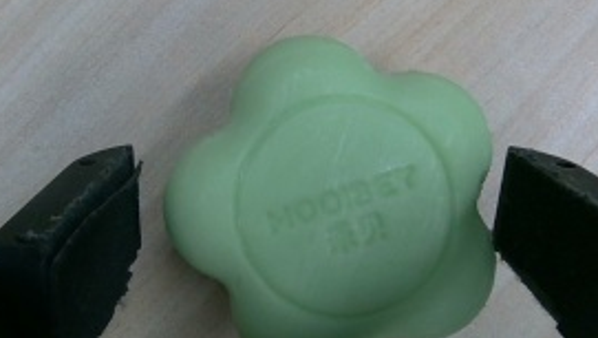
Input: Does the camera see the surface at column 135, row 286 at a greater distance than the green flower-shaped soap at column 332, row 228?
Output: yes
Input: Measure how far the green flower-shaped soap at column 332, row 228 and the surface at column 38, row 283 are from each other. No need to be exact.
Output: Best guess: 2in.
Input: What is the depth value of the surface at column 362, row 237? No need to be exact.
Output: 3in.
Input: Does the surface at column 135, row 87 appear closer to the camera than the surface at column 38, row 283 in this picture?
Output: no
Input: whats closer to the camera the surface at column 455, row 43 or the surface at column 239, row 118
Output: The surface at column 239, row 118 is nearer.
Input: The surface at column 409, row 87 — depth? No need to be exact.
Output: It's 3in away.
